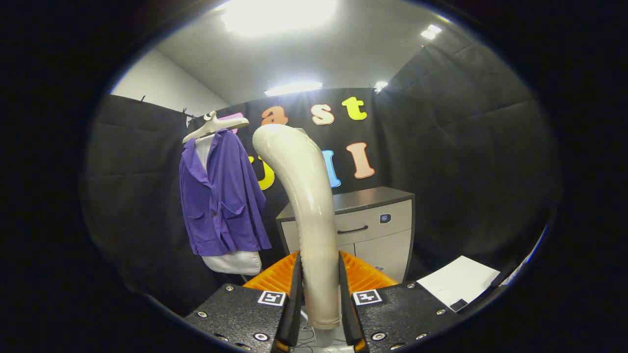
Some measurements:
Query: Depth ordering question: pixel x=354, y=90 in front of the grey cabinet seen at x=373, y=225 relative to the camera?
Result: Nope
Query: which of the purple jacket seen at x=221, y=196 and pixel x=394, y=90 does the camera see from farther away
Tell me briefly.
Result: Pixel x=394, y=90 is further.
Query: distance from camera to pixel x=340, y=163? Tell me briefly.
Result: 111.0 centimeters or so.
